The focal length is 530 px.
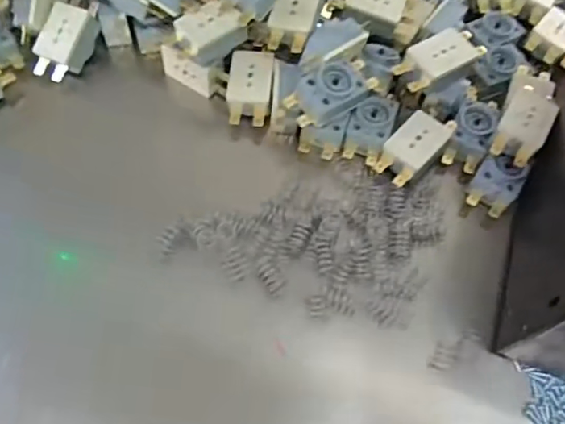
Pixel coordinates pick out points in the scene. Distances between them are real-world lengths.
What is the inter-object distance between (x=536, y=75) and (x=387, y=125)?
0.379 ft

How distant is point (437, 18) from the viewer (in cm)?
37.6

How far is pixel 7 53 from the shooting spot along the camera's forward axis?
0.350 m

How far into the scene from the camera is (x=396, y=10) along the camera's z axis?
35.1 centimetres

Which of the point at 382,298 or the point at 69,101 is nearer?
the point at 382,298

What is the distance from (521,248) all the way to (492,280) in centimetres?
2.5

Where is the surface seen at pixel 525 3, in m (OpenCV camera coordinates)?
(0.179, -0.153, 0.393)

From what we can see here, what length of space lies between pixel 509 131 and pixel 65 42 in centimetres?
28.3

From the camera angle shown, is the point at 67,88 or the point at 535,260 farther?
the point at 67,88

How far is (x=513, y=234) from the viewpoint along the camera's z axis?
1.055 ft

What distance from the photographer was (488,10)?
390 mm

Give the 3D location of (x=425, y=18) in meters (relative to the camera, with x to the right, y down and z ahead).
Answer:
(0.100, -0.135, 0.373)

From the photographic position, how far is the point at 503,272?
313 millimetres

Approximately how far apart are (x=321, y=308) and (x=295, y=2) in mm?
187

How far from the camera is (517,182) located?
12.52 inches

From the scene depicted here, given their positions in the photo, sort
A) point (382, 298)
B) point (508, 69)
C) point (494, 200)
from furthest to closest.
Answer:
point (508, 69), point (494, 200), point (382, 298)

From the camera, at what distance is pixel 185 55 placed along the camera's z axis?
1.083ft

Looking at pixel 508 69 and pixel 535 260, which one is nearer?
pixel 535 260

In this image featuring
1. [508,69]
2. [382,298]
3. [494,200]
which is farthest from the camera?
[508,69]

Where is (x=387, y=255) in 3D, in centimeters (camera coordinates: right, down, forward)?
(5.9, 2.5, 30.3)

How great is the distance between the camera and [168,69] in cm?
35.4

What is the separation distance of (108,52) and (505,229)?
0.291 metres

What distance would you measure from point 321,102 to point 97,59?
0.171 meters
